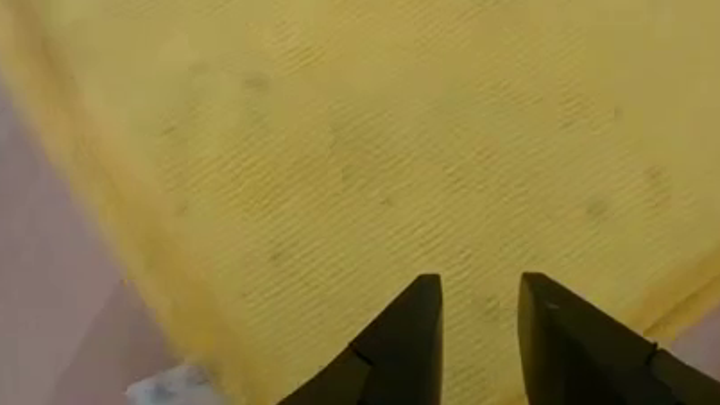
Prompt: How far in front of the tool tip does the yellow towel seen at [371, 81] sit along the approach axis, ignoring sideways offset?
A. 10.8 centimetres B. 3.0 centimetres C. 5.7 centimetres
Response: C.

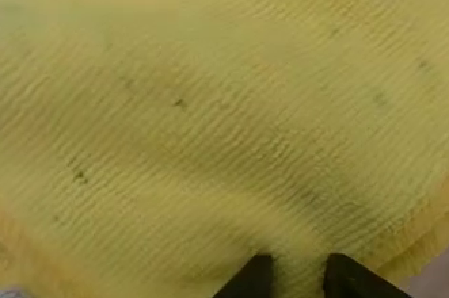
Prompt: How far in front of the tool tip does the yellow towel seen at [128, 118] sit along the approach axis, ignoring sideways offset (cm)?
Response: 0.6 centimetres.

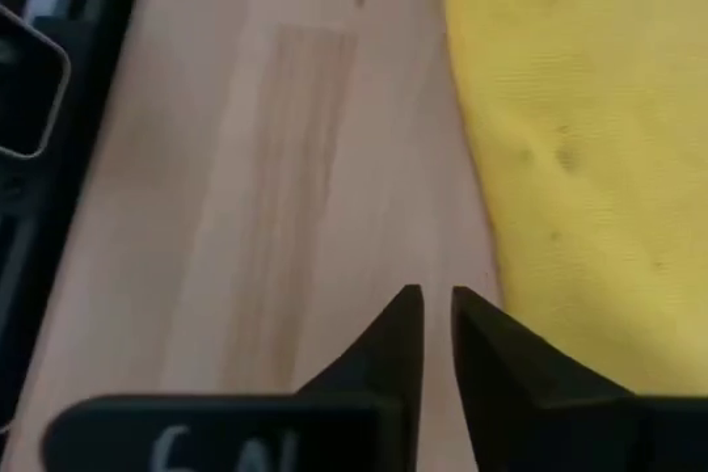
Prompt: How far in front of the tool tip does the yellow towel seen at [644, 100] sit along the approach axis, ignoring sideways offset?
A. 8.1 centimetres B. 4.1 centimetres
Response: A.

